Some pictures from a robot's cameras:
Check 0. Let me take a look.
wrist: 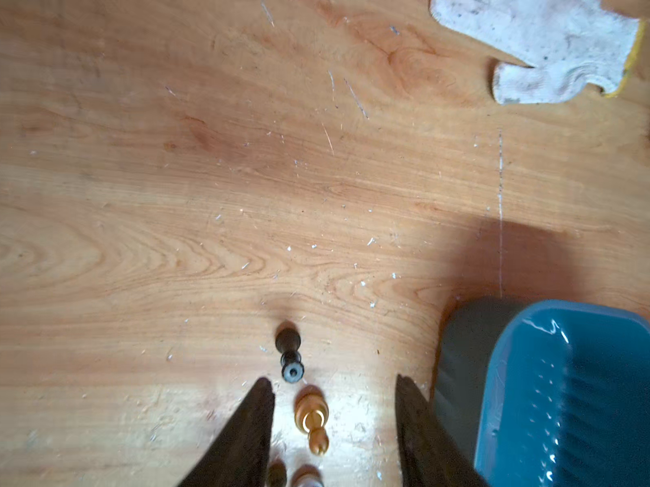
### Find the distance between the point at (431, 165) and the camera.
22.7 cm

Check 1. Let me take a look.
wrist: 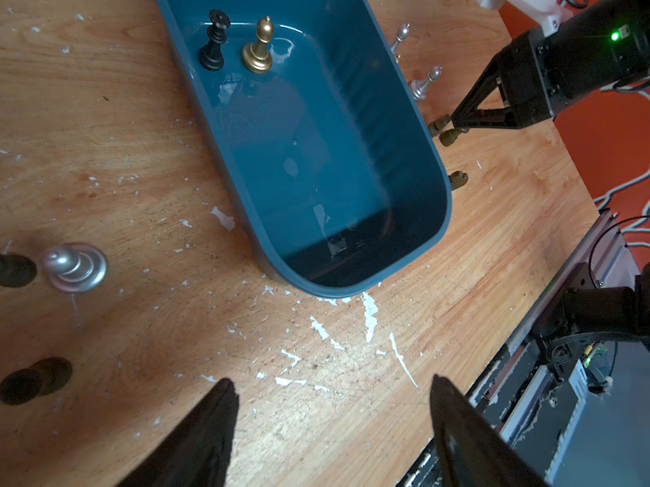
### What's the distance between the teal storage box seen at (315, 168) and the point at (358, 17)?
12.7 cm

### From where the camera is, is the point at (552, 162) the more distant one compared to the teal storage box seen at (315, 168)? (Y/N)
Y

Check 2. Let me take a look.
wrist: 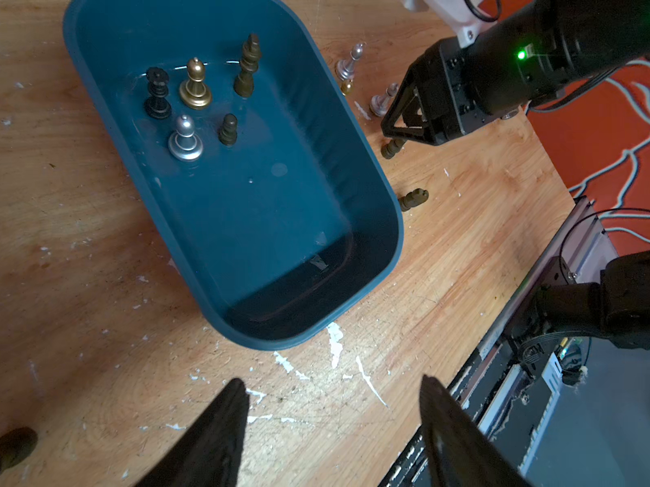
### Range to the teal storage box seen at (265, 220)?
24.2 cm

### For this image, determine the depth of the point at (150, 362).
19.0 cm

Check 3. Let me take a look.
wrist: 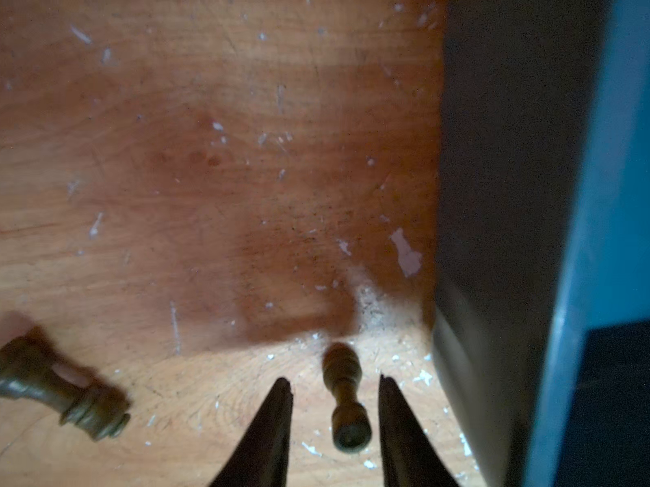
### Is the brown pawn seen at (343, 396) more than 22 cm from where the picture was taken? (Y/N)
N

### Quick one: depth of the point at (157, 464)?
12.8 cm

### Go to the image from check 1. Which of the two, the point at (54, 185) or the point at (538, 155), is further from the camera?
the point at (538, 155)

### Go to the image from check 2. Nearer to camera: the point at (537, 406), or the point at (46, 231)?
the point at (46, 231)

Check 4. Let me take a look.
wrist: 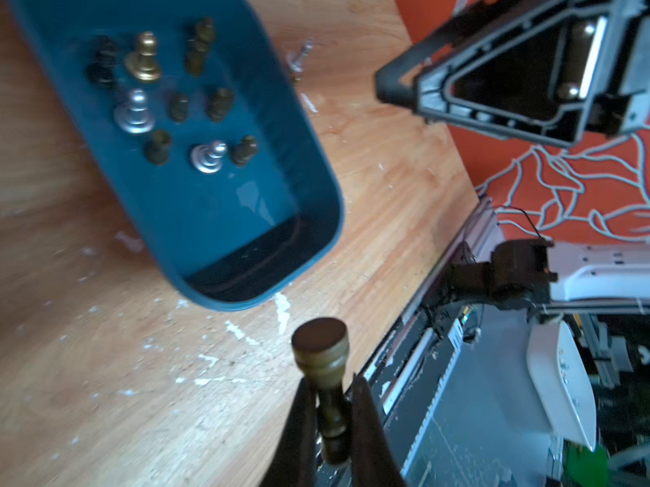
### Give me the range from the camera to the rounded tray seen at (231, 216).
26.1 cm

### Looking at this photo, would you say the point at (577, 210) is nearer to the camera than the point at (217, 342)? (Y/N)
N

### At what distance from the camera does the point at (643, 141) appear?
48.1 cm

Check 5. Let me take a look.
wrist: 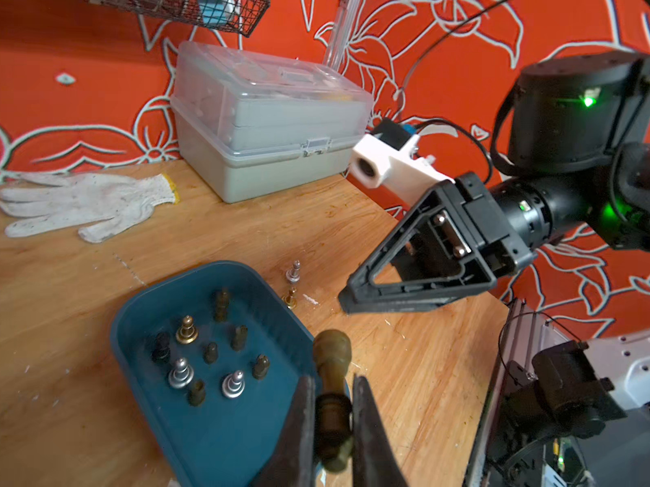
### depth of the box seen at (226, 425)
30.1 cm

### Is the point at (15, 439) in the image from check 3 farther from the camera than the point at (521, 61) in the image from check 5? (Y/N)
N

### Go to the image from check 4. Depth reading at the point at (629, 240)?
56.1 cm

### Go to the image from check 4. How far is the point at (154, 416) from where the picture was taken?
20.2 cm

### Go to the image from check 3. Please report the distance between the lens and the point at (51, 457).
12.2 cm

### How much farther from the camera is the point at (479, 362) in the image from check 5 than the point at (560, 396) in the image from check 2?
11.6 cm

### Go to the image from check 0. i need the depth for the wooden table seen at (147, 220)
18.4 cm

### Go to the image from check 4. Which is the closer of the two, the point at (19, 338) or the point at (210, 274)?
the point at (19, 338)

